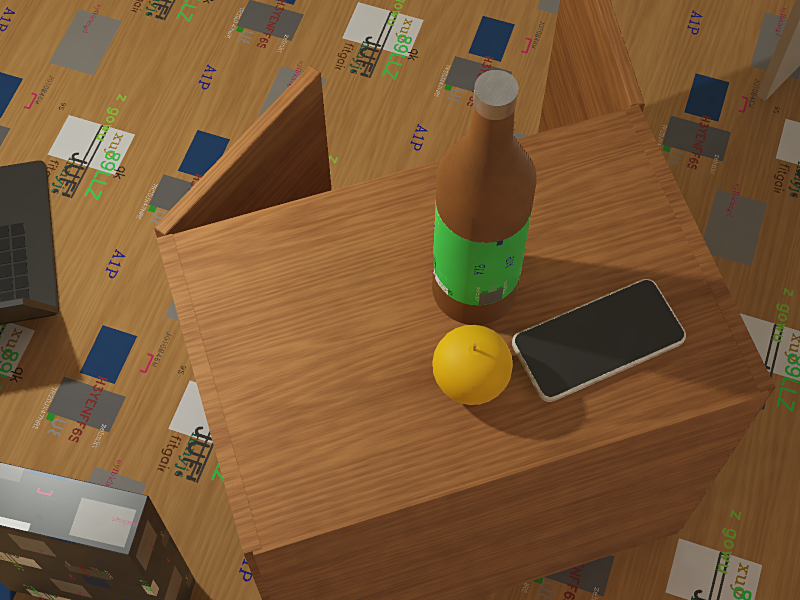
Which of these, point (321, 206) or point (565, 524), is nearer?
point (321, 206)

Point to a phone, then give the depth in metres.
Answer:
[598,340], 1.141 metres

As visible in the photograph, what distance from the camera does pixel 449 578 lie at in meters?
1.347

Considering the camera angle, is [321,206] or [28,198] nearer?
[321,206]

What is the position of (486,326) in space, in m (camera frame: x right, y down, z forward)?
(0.076, 0.023, 1.156)

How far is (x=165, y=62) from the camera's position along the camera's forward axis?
1795 mm

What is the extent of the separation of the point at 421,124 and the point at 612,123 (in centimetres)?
53.3

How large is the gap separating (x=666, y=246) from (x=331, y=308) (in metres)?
0.306

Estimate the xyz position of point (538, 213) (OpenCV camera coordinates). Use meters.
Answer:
(0.126, -0.079, 1.207)

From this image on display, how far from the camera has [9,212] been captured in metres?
1.678

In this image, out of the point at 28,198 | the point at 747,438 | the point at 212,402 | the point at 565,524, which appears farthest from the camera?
the point at 28,198

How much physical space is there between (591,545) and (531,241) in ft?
1.307

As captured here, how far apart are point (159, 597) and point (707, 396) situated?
0.583 meters

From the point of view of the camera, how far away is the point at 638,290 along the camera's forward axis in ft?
3.814

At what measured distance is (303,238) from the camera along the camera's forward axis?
119.6 centimetres

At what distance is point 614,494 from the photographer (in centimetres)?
126.1

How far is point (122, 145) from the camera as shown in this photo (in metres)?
1.736

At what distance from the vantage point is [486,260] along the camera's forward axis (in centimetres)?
104.9
